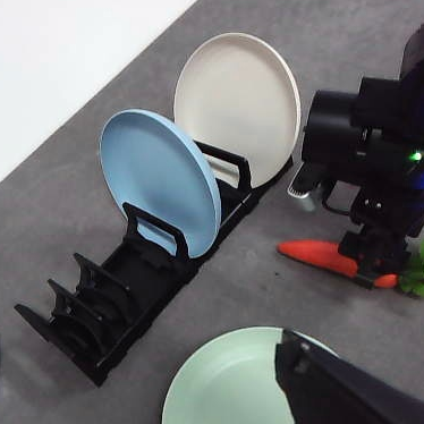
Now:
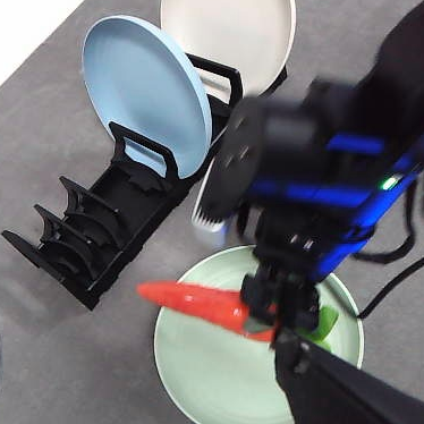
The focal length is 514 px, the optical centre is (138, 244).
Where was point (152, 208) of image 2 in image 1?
[162, 285]
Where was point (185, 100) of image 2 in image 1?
[195, 184]
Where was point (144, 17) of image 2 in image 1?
[158, 111]
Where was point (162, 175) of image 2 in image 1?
[173, 254]
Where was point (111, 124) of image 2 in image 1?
[125, 204]
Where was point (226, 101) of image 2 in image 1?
[235, 185]
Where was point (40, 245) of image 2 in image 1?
[51, 318]
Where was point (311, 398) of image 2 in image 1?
on the gripper
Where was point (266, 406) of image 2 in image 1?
out of view
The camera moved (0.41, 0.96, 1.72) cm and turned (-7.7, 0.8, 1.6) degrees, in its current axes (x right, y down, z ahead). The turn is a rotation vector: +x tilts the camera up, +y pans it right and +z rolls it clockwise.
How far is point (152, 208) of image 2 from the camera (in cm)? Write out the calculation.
Match in image 1: (162, 285)
Lens distortion: small
Corrected for the turn = (162, 285) rotated by (7.7, -0.8, -1.6) degrees = (155, 215)
Disparity in y = 215 - 208 = 7 px, too small to triangulate
Depth ≈ 64.9 cm
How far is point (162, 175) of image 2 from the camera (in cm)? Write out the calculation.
Match in image 1: (173, 254)
Lens distortion: small
Corrected for the turn = (173, 254) rotated by (7.7, -0.8, -1.6) degrees = (165, 184)
Disparity in y = 184 - 175 = 9 px, too small to triangulate
Depth ≈ 65.0 cm
